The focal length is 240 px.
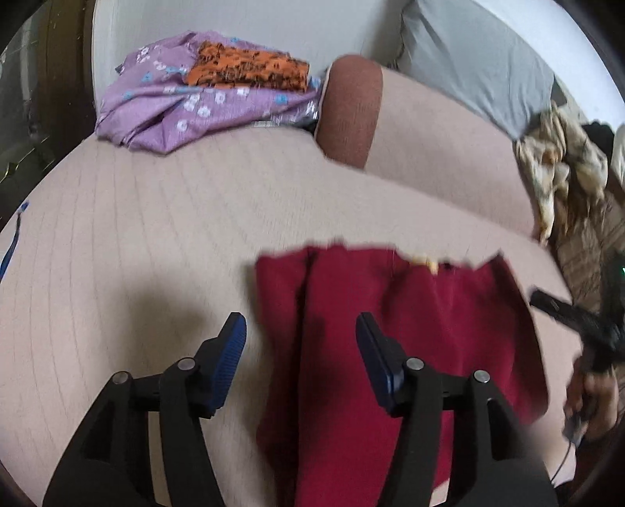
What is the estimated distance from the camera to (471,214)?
43.9 centimetres

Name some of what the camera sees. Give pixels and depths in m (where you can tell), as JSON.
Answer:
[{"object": "crumpled pale cloth", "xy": [558, 167]}, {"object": "pink quilted bed", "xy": [156, 242], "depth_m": 0.222}, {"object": "pink bolster", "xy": [441, 155], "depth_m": 0.403}, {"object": "grey pillow", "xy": [473, 58]}, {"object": "purple flowered cloth", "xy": [168, 109], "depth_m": 0.309}]

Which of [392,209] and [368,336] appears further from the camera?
[392,209]

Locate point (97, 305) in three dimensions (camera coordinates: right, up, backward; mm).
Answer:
(-190, -47, -161)

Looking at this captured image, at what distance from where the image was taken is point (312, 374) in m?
0.14

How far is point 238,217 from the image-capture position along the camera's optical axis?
0.27 metres

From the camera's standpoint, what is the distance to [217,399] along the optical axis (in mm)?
67

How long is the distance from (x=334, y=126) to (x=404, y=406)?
46.1 cm

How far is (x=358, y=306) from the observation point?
0.18 metres

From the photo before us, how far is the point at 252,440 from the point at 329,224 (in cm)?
24.8

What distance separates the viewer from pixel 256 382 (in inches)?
6.43

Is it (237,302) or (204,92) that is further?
(204,92)

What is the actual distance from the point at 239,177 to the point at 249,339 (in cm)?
22.2

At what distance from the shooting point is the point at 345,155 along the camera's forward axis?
431 mm

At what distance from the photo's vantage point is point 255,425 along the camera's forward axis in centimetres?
14.1

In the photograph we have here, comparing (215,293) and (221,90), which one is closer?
(215,293)

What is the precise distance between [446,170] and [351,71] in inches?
11.39

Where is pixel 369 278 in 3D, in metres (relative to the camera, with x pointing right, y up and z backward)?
(0.064, -0.021, -0.219)
